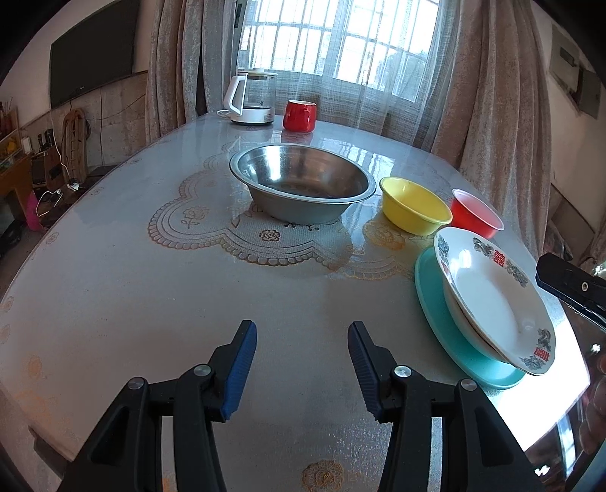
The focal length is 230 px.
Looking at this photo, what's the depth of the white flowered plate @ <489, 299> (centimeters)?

20.7 centimeters, roughly.

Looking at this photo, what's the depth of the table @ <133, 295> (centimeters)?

16.1 centimeters, roughly.

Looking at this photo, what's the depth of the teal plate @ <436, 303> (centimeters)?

19.2 centimeters, roughly.

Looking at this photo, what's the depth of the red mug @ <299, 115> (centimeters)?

52.5 centimeters, roughly.

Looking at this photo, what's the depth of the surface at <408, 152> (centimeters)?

66.2 centimeters, roughly.

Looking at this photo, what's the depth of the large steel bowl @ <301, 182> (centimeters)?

31.8 centimeters, roughly.

